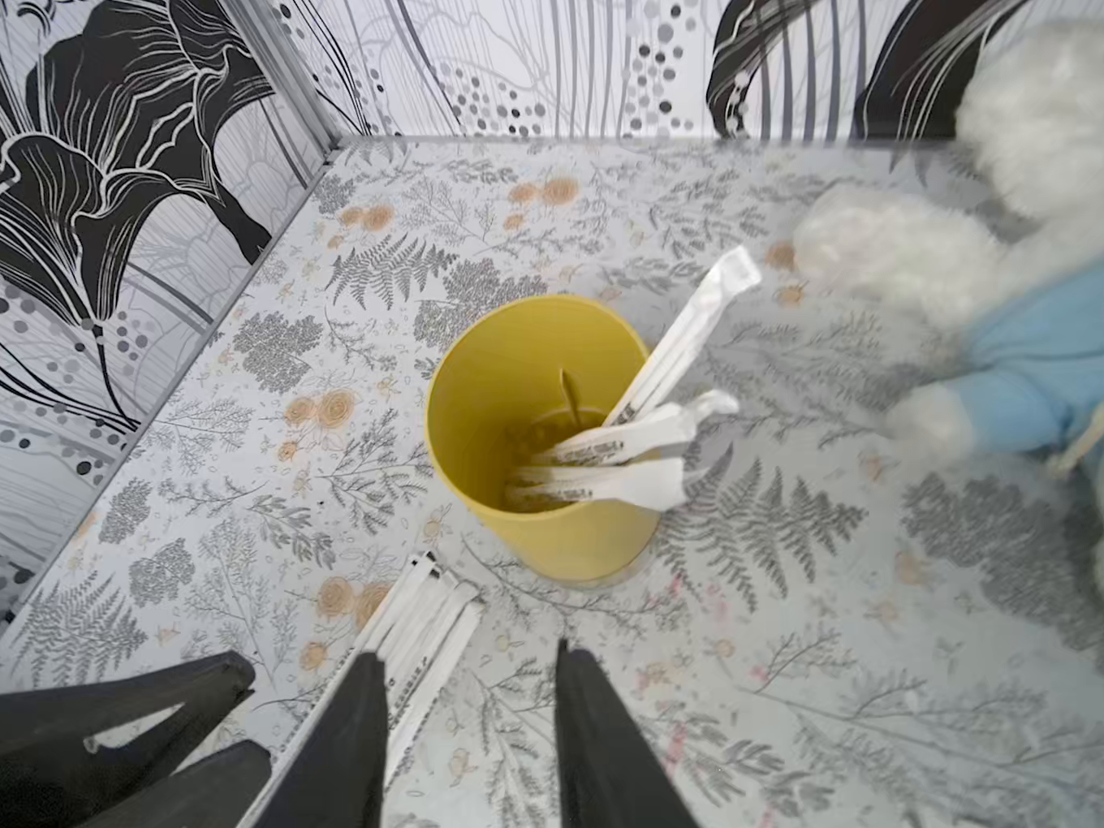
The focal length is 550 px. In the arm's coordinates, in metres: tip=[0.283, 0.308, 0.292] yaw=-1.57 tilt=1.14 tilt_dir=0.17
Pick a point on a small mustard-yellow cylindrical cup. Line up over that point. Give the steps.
Small mustard-yellow cylindrical cup: pixel (498, 390)
Spot straight below the gripper: (640, 770)
Offset right in the picture: about -0.043 m
Offset up in the picture: about 0.172 m
Picture right, in the arm's axes = (cos(yaw), sin(yaw)) = (cos(-1.57), sin(-1.57)) = (0.001, -1.000)
Picture up, in the arm's axes = (-sin(yaw), cos(yaw)) = (1.000, 0.001)
Move = offset right * picture right + offset up * picture up = -0.043 * (0.001, -1.000) + 0.172 * (1.000, 0.001) = (0.172, 0.043) m
New position = tip + move = (0.283, 0.308) + (0.172, 0.043) = (0.455, 0.351) m
Distance to move = sqrt(0.172^2 + 0.043^2) = 0.177 m
Lined up already (within 0.02 m)? 0.177 >= 0.02, so no
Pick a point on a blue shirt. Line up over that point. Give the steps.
Blue shirt: pixel (1044, 356)
Spot straight below the gripper: (640, 770)
Offset right in the picture: about 0.238 m
Offset up in the picture: about 0.161 m
Picture right, in the arm's axes = (cos(yaw), sin(yaw)) = (cos(-1.57), sin(-1.57)) = (0.001, -1.000)
Picture up, in the arm's axes = (-sin(yaw), cos(yaw)) = (1.000, 0.001)
Move = offset right * picture right + offset up * picture up = 0.238 * (0.001, -1.000) + 0.161 * (1.000, 0.001) = (0.161, -0.238) m
New position = tip + move = (0.283, 0.308) + (0.161, -0.238) = (0.444, 0.070) m
Distance to move = sqrt(0.161^2 + (-0.238)^2) = 0.287 m
Lined up already (within 0.02 m)? 0.287 >= 0.02, so no
